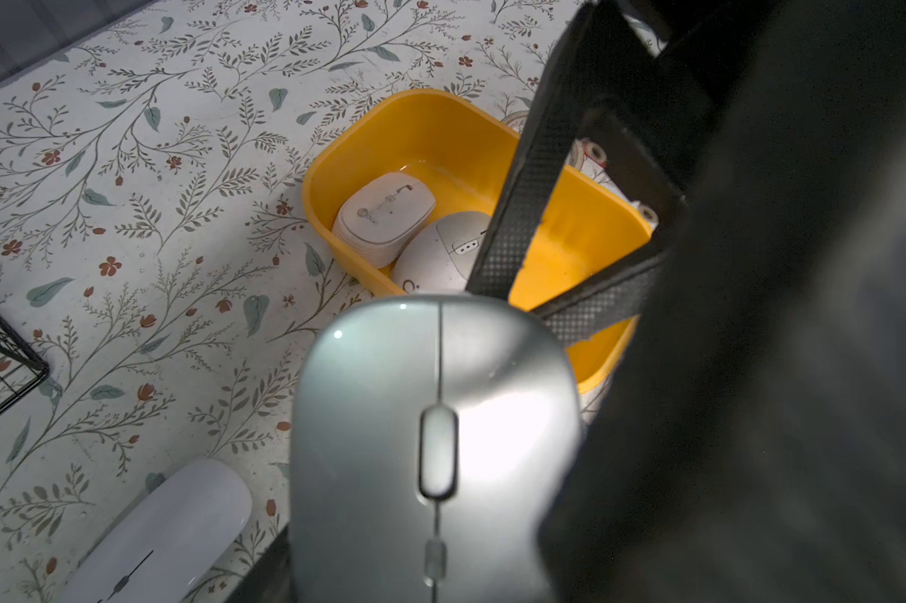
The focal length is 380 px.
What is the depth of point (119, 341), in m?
0.283
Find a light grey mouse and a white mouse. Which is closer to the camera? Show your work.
Light grey mouse: at (435, 416), depth ≈ 6.4 cm
White mouse: at (143, 568), depth ≈ 21.1 cm
Depths: 6.4 < 21.1
Closer to the camera: light grey mouse
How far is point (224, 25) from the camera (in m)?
0.421
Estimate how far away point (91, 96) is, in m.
0.370
